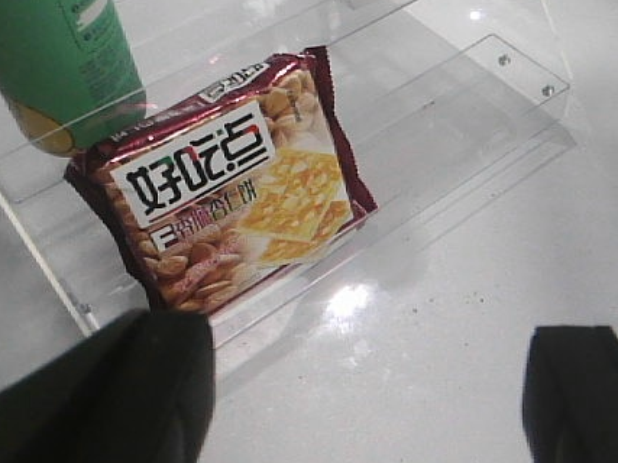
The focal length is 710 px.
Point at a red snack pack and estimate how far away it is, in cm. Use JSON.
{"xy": [235, 184], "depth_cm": 36.9}
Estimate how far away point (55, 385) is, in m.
0.086
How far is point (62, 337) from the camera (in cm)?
41.4
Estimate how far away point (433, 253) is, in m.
0.447
